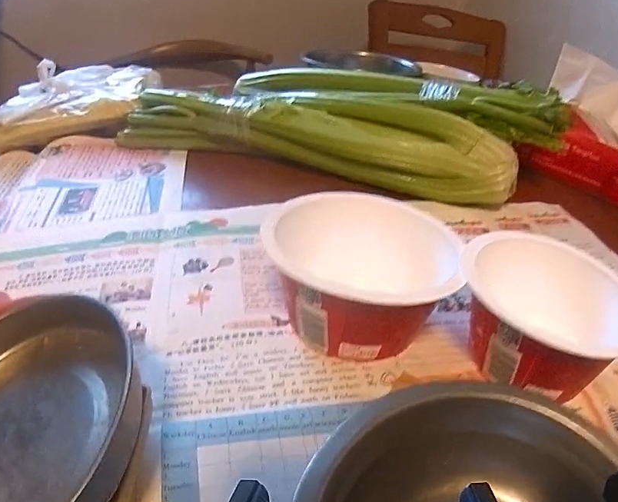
At what distance from the camera does the spot at (x=204, y=61) appear, in inches? Answer in a sentence.

The camera depth at the spot at (x=204, y=61) is 49.3 inches.

Point to a chair.

(x=436, y=32)

depth check: the steel plate @ (x=17, y=428) beyond the spot at (x=345, y=332)? Write 1 for yes and 0 for no.

0

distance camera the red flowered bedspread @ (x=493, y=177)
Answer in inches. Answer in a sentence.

The camera can't see the red flowered bedspread from here.

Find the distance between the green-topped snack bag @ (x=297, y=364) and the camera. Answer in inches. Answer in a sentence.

I'd need a view that shows the green-topped snack bag, and this one doesn't.

